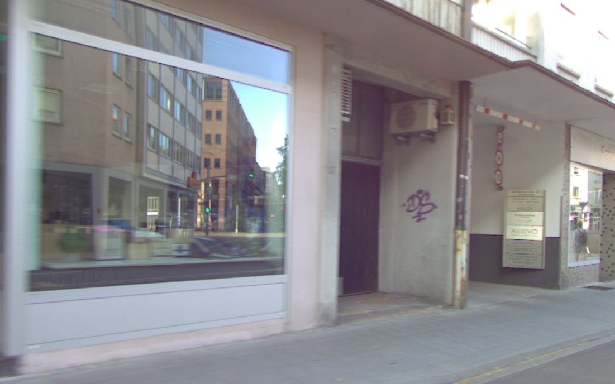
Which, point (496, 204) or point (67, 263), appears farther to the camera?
point (496, 204)

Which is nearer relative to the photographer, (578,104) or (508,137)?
(578,104)

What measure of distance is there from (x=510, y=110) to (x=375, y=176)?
339 cm

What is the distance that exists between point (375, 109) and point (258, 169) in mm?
3538

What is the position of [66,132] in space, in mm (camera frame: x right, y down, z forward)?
(-4411, -1048, 9963)

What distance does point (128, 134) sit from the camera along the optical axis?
35.8 ft

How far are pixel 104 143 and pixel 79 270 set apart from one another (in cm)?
605

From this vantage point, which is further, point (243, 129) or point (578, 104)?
point (578, 104)

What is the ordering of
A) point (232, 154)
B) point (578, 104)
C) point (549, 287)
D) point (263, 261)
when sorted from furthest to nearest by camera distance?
point (549, 287)
point (578, 104)
point (232, 154)
point (263, 261)

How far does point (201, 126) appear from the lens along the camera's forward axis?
30.2 ft

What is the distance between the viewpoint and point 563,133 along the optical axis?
1326 cm

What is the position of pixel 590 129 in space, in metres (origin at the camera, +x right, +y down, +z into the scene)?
(6.88, -1.44, 14.08)

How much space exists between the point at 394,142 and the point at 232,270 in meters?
5.10

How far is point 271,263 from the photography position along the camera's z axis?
6684 mm

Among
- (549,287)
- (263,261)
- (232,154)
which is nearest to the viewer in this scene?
(263,261)

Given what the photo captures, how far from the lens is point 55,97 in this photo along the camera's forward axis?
9.88 meters

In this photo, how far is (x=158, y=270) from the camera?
5.53 metres

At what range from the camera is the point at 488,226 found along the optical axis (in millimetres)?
14374

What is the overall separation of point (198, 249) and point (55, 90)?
218 inches

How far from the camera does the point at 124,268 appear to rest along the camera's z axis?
208 inches

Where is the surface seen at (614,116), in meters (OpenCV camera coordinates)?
(6.90, -1.62, 13.03)

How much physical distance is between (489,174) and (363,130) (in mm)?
5632

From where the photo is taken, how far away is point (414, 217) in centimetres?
1013
